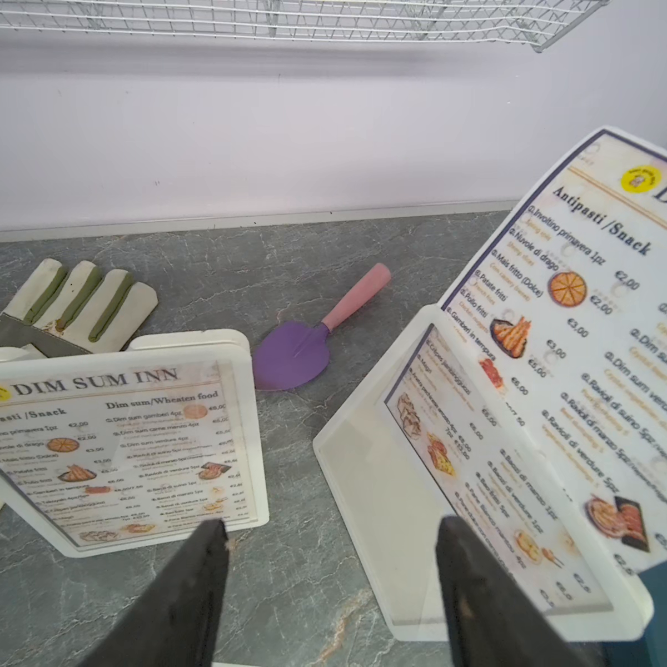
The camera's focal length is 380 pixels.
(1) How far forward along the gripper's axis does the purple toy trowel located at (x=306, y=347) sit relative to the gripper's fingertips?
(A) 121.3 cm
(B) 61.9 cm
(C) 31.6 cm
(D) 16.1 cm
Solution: (C) 31.6 cm
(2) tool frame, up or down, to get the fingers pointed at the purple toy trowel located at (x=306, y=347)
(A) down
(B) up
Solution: (A) down
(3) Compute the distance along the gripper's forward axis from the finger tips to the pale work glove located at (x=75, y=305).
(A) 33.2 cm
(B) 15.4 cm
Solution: (A) 33.2 cm
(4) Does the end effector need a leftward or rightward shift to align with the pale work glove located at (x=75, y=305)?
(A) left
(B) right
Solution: (A) left
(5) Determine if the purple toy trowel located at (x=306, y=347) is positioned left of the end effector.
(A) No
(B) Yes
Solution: (B) Yes
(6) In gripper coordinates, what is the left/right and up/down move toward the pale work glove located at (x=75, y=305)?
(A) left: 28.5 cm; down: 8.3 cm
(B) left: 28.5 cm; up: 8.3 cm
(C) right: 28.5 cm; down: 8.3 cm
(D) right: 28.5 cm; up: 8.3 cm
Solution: (A) left: 28.5 cm; down: 8.3 cm
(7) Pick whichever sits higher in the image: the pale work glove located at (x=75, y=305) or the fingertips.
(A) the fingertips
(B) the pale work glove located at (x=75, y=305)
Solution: (B) the pale work glove located at (x=75, y=305)
